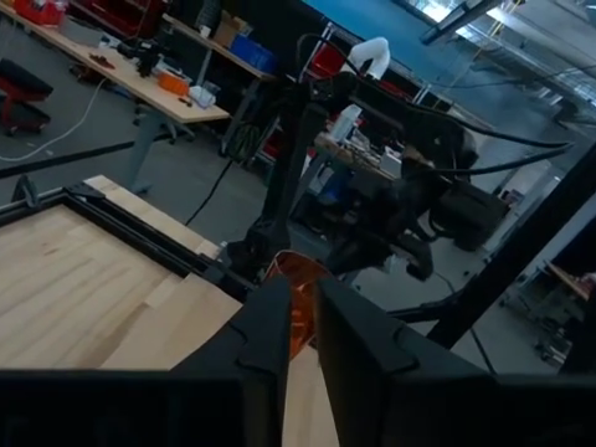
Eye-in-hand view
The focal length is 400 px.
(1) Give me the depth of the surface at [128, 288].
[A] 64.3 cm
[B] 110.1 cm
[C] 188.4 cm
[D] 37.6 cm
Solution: A
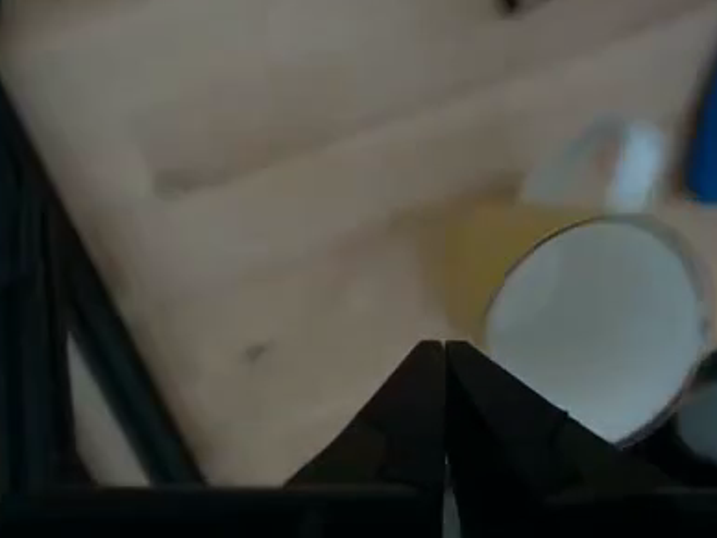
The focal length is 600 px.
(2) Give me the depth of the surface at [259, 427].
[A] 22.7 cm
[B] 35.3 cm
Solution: B
